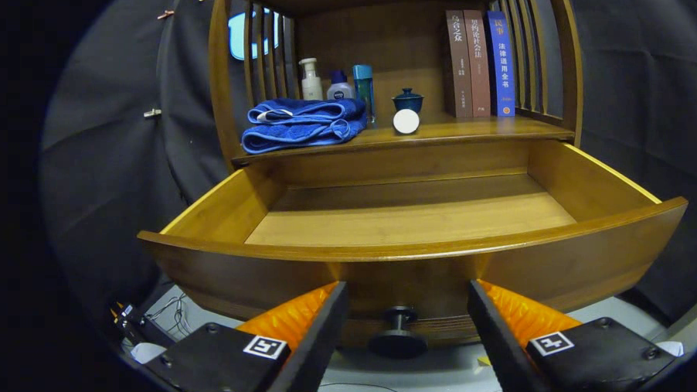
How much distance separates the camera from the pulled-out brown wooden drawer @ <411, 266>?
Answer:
5.1 inches.
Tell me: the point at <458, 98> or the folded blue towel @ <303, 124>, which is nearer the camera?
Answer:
The folded blue towel @ <303, 124>.
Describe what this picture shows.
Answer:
A gripper with two fingers is in front of a wooden cabinet with an open, empty drawer, and a towel, bottles, a small lidded cup and books sit on the shelf above.
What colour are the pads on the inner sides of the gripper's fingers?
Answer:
Orange
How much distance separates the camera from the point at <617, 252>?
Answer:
3.8 inches.
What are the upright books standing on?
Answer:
The books are standing on the wooden shelf above the drawer.
